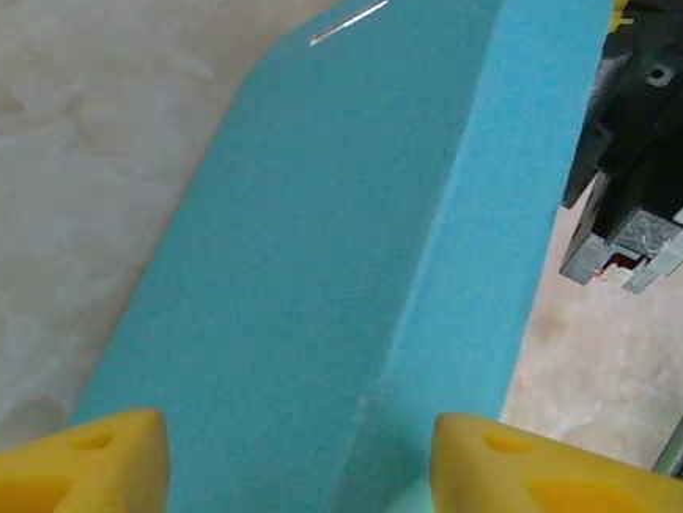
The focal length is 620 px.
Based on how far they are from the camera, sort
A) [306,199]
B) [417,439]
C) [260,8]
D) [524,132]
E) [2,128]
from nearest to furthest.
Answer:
[417,439] < [524,132] < [306,199] < [2,128] < [260,8]

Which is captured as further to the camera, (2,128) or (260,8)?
(260,8)

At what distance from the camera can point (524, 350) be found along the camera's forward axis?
35.0 centimetres

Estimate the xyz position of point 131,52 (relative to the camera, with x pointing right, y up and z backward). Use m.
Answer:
(-0.073, 0.071, -0.206)

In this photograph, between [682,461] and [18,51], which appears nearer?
[18,51]

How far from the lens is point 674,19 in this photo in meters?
0.169

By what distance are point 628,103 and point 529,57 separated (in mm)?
62

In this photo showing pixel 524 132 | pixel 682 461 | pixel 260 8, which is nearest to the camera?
pixel 524 132

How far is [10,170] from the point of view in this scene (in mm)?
183

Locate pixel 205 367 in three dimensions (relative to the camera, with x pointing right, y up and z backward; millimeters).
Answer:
(-32, -26, -143)

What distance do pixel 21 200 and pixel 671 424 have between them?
1.477 ft

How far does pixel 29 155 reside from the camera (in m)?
0.187

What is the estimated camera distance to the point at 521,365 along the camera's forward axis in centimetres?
34.8

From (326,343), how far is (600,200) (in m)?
0.113

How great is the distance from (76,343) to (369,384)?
0.133 metres

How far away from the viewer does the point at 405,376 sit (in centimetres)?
10.3

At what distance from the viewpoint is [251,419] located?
119 millimetres

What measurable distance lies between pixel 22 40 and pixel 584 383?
1.150ft

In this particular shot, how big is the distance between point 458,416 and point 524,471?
0.016 m

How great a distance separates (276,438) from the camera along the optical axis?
0.111 metres

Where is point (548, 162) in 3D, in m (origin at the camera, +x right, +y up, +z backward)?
(0.041, 0.019, -0.125)

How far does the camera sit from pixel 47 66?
18.9 centimetres

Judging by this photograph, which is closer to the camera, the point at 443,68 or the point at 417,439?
the point at 417,439
